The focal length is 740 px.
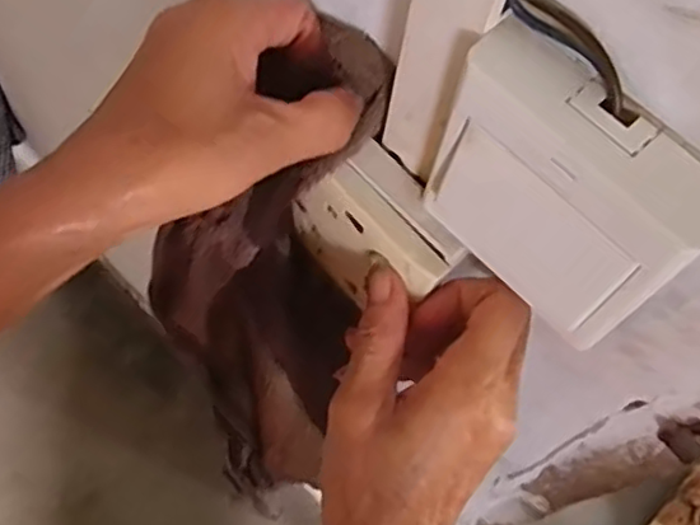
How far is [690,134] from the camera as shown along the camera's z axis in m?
0.21

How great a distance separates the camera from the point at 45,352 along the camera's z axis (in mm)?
1375

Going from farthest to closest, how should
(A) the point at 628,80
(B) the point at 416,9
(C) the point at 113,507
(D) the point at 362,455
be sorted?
(C) the point at 113,507 → (D) the point at 362,455 → (B) the point at 416,9 → (A) the point at 628,80

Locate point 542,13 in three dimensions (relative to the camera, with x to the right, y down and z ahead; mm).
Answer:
(55, -72, 219)

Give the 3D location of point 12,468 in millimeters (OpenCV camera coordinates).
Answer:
(-620, 378, 1317)

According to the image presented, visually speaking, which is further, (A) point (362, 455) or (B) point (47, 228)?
(A) point (362, 455)

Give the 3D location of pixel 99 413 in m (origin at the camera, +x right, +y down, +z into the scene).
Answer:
(-0.468, 0.283, 1.354)

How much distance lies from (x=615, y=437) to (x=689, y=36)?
0.758 ft

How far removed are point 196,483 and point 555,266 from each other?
118.7cm

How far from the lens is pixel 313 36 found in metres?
0.31

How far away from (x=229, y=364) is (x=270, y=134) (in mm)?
170

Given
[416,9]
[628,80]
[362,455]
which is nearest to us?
[628,80]

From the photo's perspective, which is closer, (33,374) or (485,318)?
(485,318)

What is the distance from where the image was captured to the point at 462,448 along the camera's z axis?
279 mm

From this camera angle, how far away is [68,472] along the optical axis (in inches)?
51.84

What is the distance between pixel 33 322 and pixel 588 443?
1.22 meters

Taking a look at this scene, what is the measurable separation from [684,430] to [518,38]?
7.39 inches

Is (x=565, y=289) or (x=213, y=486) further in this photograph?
(x=213, y=486)

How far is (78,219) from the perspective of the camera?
250 mm

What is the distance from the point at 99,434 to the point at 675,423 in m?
1.21

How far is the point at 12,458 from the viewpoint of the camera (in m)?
1.32

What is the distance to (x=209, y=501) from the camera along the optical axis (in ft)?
4.27

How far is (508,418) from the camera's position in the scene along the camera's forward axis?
290 millimetres
